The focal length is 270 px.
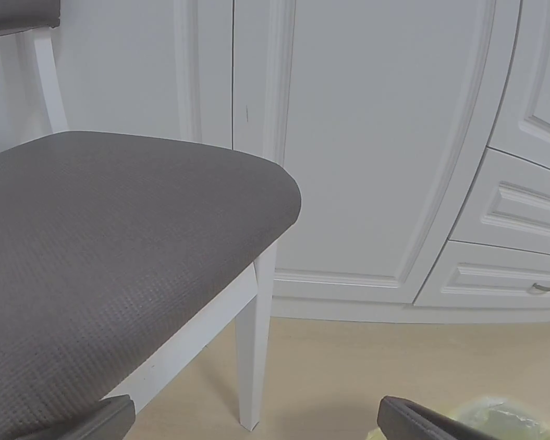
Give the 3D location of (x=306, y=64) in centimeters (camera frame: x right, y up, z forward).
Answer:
(4.2, 20.6, 33.9)

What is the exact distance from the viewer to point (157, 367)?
0.116 meters

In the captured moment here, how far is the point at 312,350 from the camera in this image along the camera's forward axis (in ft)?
1.756

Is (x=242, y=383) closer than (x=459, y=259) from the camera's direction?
Yes

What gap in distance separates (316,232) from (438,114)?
27.2 centimetres

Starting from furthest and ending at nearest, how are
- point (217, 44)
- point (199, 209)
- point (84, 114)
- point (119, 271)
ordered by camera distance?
point (84, 114), point (217, 44), point (199, 209), point (119, 271)

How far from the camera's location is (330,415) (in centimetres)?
41.0

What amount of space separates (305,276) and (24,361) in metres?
0.500

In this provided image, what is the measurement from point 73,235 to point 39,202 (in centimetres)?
5.8

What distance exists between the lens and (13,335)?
0.178 feet

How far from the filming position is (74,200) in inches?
4.93

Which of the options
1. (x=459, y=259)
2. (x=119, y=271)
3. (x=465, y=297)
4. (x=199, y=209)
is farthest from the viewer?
(x=465, y=297)

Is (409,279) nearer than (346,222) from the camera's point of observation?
No

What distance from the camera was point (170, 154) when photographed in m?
0.188

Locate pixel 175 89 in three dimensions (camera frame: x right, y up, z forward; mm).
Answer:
(-134, 186, 351)

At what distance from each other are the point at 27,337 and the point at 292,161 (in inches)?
15.20

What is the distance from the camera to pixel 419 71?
0.333 metres

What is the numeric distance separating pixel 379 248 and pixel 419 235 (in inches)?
3.11

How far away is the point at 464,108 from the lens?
1.157 ft

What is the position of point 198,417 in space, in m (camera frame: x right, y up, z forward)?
(-0.133, -0.344, 0.382)

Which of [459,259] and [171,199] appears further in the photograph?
[459,259]

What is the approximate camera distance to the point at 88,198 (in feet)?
0.419

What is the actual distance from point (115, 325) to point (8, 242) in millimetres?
82
